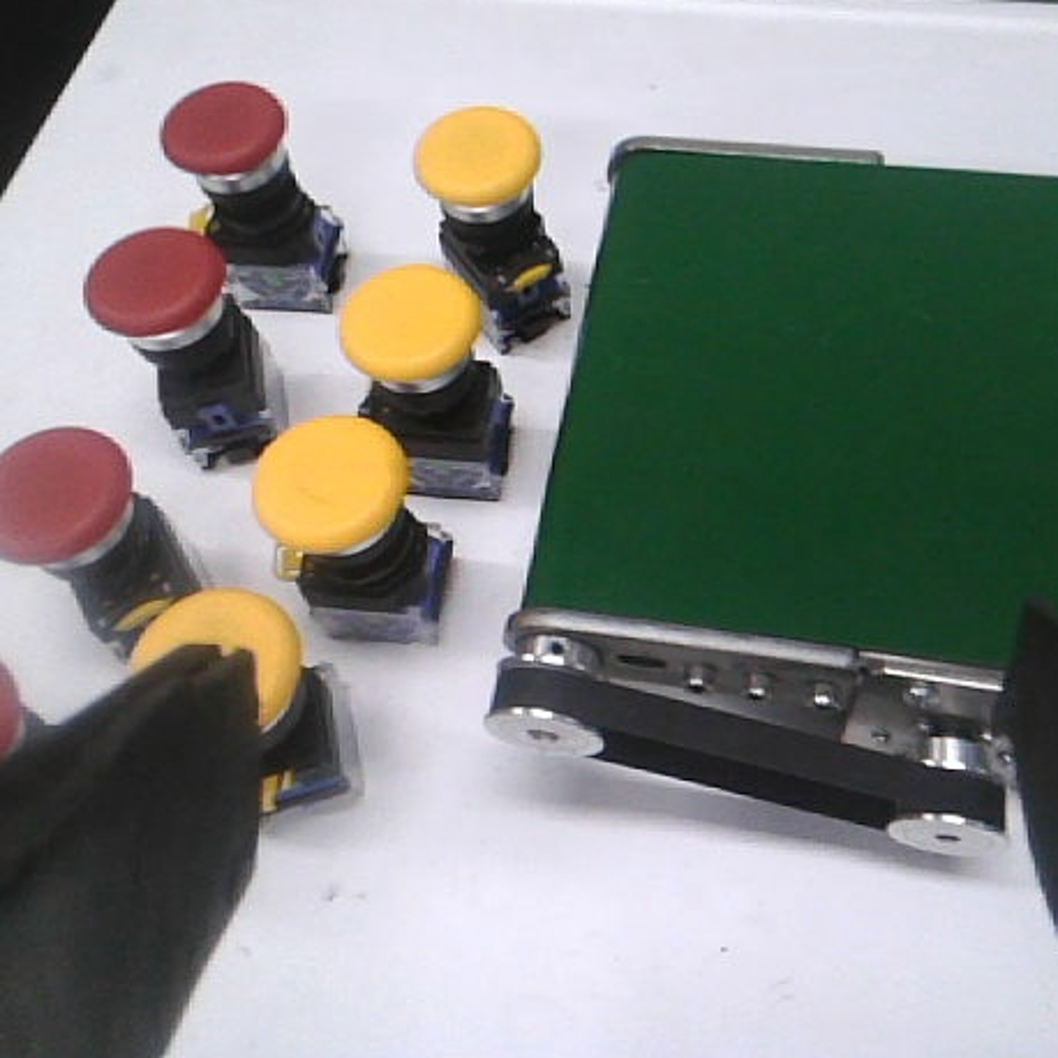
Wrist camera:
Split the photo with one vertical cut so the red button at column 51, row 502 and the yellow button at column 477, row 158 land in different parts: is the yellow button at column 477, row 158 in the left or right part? Right.
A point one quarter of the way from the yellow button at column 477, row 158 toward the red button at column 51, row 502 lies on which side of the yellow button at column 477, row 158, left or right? Left.
